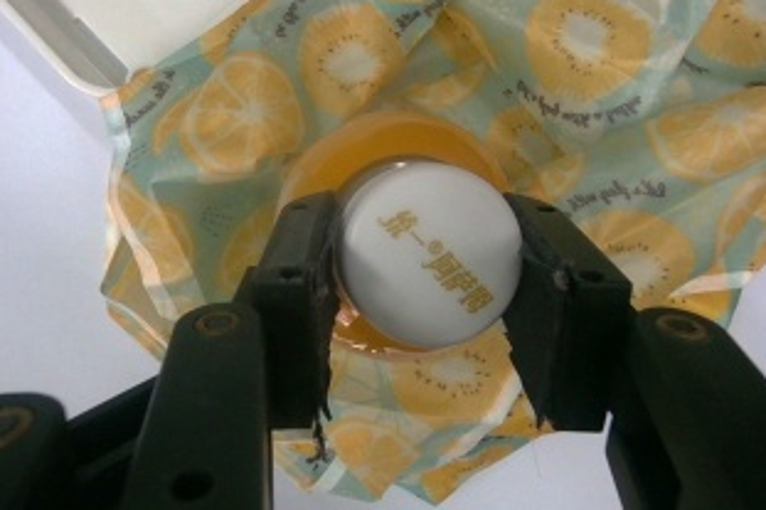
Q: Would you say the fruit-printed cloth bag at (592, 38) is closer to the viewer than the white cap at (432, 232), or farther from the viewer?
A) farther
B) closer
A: A) farther
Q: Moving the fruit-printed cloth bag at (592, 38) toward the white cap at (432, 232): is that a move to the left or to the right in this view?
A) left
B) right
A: A) left
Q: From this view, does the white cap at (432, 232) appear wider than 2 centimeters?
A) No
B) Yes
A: B) Yes
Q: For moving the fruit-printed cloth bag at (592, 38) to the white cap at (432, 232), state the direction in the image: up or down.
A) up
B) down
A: B) down
